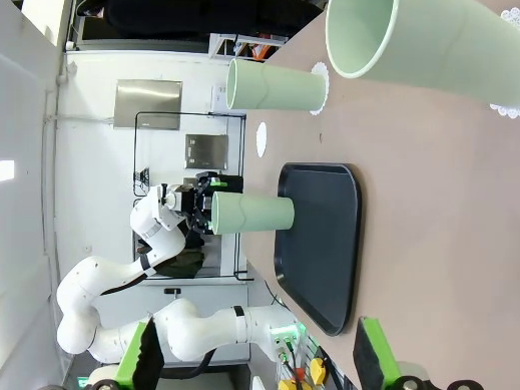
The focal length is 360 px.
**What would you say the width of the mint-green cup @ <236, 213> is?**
6.9 cm

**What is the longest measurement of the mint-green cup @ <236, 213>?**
16.5 cm

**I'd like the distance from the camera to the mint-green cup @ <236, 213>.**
68.8 cm

